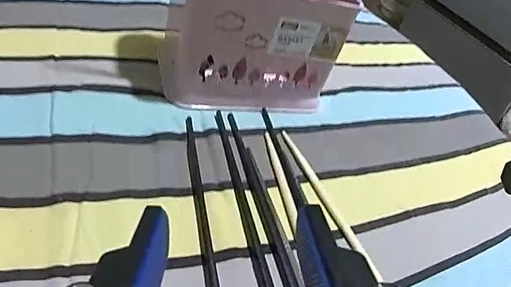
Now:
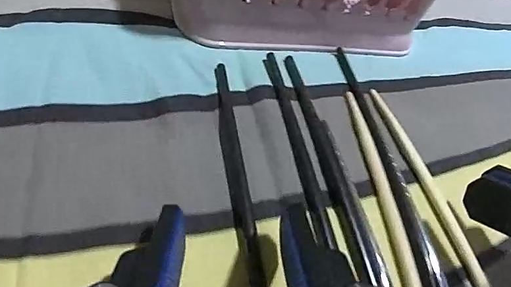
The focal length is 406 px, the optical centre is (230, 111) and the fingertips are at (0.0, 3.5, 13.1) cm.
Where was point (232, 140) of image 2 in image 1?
[193, 156]
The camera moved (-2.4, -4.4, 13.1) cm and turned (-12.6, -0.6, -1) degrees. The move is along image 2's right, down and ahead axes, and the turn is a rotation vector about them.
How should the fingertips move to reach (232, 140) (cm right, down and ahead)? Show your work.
In image 1: (193, 156)
Lens distortion: small
Corrected for the turn = (193, 156) rotated by (12.6, 0.6, 1) degrees = (197, 66)
Shift in y = 66 - 140 = -74 px
Pixels from centre = 66 - 111 = -45 px
Depth = (focal length × move down - pixels from centre × move ahead) / shift = (406 × (-4.4) - (-45) × 13.1) / (-74) = (-1786.4 - (-589.5)) / (-74) = -1196.9 / (-74) = 16.2 cm
Right of the camera = (x - centre x) × depth / focal length = (232 - 230) × 16.2 / 406 = 0.1 cm
Down from the camera = (y - centre y) × depth / focal length = (140 - 111) × 16.2 / 406 = 1.2 cm
Offset = (right, down, depth) - fingertips = (0.1, 1.2, 16.2) - (0.0, 3.5, 13.1) = (0.1, -2.3, 3.1) cm
Between the fingers? no
